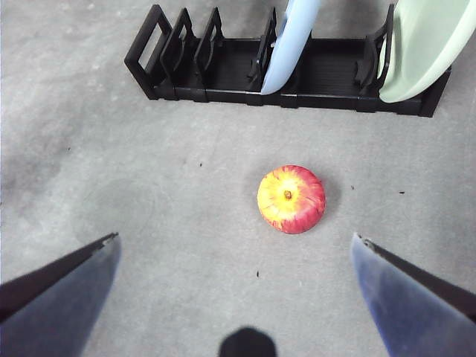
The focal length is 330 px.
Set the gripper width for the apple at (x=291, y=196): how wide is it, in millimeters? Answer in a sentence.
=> The width across the apple at (x=291, y=196) works out to 69 millimetres.
